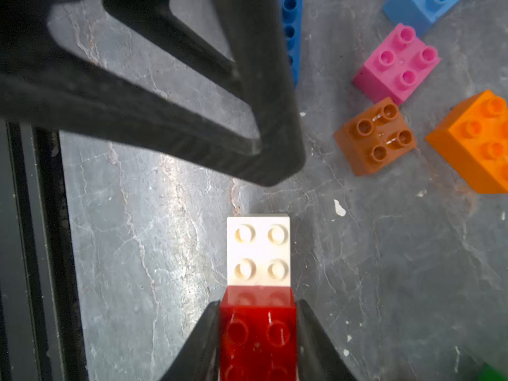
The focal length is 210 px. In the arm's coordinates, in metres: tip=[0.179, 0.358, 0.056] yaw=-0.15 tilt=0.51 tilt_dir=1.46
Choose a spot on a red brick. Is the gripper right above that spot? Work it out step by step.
Red brick: at (257, 333)
Where the gripper would land: (257, 311)
Offset right in the image ≈ -0.001 m
Offset up in the image ≈ -0.003 m
Image right, in the arm's axes = (cos(yaw), sin(yaw)) = (cos(-0.15), sin(-0.15)) = (0.989, -0.149)
Image up, in the arm's axes = (-sin(yaw), cos(yaw)) = (0.149, 0.989)
Move = offset right * image right + offset up * image up = -0.001 * (0.989, -0.149) + (-0.003) * (0.149, 0.989) = (-0.001, -0.003) m
Target = tip + move = (0.179, 0.358) + (-0.001, -0.003) = (0.178, 0.355) m
Length of the move = sqrt((-0.001)^2 + (-0.003)^2) = 0.003 m
Lined up (within 0.02 m)? 0.003 < 0.02, so yes
